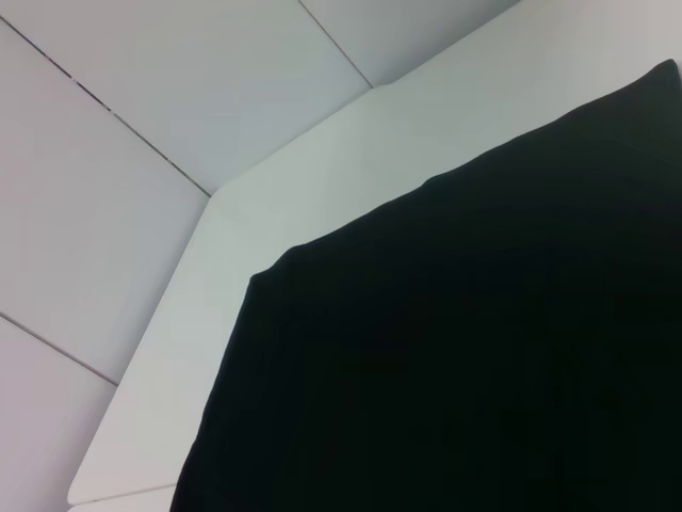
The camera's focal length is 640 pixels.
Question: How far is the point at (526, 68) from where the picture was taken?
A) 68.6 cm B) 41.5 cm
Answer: A

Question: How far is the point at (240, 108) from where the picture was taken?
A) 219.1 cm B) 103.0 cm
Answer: B

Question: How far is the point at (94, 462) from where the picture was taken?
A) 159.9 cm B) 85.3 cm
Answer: B

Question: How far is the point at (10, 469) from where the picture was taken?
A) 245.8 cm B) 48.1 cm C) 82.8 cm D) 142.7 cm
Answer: C

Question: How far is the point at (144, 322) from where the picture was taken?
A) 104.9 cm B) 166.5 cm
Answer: A

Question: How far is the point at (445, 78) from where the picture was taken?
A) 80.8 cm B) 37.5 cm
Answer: A

